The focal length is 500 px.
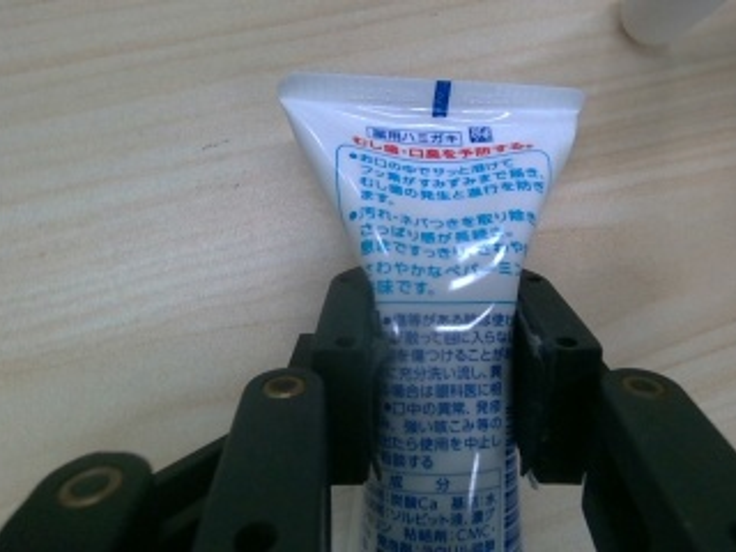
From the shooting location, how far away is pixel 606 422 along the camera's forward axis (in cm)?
6.9

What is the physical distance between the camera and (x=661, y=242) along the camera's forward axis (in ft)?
0.41

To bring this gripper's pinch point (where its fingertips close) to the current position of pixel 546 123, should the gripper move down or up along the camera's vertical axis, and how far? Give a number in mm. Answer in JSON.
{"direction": "up", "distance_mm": 34}

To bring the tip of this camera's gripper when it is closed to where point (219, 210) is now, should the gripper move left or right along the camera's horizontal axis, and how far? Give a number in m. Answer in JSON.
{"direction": "left", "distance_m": 0.050}

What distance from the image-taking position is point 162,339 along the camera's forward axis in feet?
0.40

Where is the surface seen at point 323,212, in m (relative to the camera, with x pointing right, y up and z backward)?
(-0.011, 0.016, -0.124)

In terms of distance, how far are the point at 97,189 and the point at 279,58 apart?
0.05 m

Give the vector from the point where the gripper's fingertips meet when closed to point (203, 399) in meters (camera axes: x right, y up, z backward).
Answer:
(-0.054, -0.022, -0.009)

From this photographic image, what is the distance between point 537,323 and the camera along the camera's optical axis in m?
0.08

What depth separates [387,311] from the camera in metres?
0.09

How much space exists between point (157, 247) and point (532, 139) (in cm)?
8.9

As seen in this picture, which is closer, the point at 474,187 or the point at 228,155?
the point at 474,187

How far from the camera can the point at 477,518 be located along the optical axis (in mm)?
84

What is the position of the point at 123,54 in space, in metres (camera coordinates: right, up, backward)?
(-0.059, 0.054, -0.123)

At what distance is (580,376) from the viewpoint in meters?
0.07

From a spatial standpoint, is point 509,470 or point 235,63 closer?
point 509,470

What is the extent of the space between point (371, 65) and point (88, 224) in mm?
79

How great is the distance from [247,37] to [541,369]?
104 mm

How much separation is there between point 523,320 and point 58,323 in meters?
0.11

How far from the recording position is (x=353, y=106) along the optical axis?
0.09m

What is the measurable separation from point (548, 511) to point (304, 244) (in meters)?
0.09

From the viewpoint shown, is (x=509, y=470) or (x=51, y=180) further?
(x=51, y=180)

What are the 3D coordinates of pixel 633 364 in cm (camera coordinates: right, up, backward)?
(6.8, -2.3, -12.5)

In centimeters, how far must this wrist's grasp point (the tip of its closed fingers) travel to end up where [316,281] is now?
3.0

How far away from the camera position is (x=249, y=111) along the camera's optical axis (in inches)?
4.87
